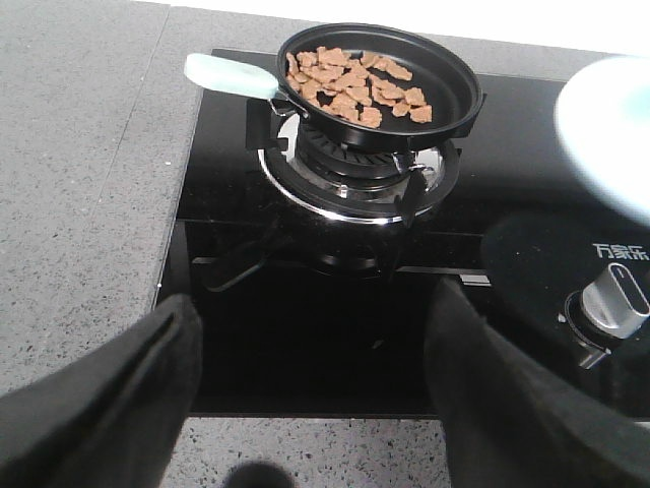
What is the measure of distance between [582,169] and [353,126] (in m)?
0.146

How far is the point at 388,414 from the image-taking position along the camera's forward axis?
29.7cm

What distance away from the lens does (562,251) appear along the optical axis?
407 mm

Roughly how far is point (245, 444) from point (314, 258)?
5.42 inches

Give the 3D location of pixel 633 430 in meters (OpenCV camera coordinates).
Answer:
(0.042, 0.028, 0.068)

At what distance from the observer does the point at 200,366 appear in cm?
11.3

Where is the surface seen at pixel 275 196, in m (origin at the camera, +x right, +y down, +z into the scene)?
(-0.041, -0.020, 0.410)

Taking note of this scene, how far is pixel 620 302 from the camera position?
33.3 centimetres

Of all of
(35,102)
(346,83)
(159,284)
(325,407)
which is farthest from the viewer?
(35,102)

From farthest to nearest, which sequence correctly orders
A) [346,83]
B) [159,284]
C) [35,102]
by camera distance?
[35,102] > [346,83] > [159,284]

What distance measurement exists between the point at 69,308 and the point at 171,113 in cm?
22.1

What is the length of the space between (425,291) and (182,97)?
307 mm

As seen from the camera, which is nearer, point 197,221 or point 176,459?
point 176,459

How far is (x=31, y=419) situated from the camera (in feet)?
0.214

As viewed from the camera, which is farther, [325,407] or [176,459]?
[325,407]

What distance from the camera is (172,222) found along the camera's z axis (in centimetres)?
38.2

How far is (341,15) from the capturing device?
64.9 cm

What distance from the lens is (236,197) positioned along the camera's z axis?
0.404m

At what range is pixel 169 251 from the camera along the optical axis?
0.360 meters

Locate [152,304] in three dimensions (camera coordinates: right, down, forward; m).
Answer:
(-0.114, 0.055, 0.330)

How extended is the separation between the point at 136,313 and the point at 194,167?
0.146 metres

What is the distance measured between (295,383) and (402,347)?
76 millimetres

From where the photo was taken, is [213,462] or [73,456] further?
[213,462]
